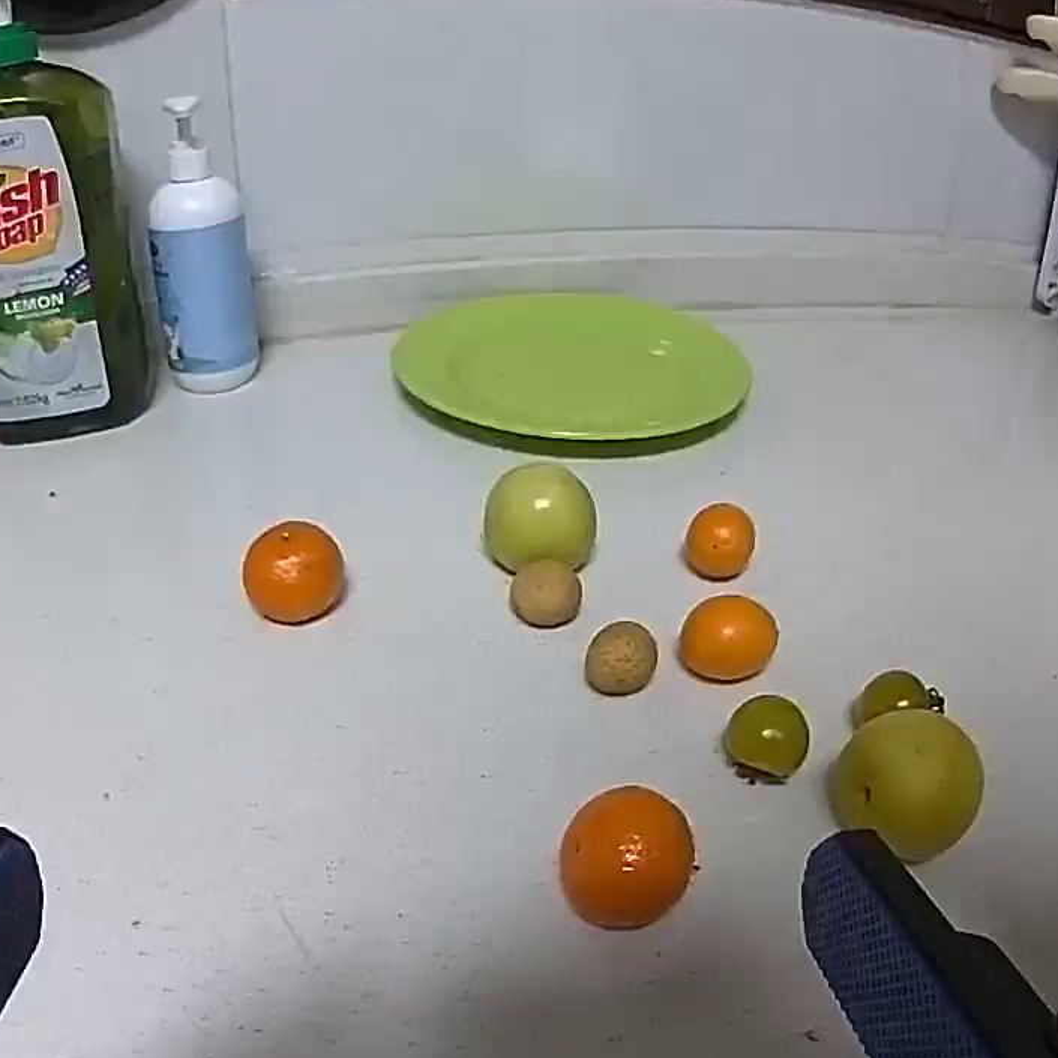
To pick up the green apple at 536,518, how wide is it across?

4.8 centimetres.

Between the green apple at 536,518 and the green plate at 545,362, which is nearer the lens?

The green apple.

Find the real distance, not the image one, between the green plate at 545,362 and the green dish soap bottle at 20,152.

34.4 centimetres.

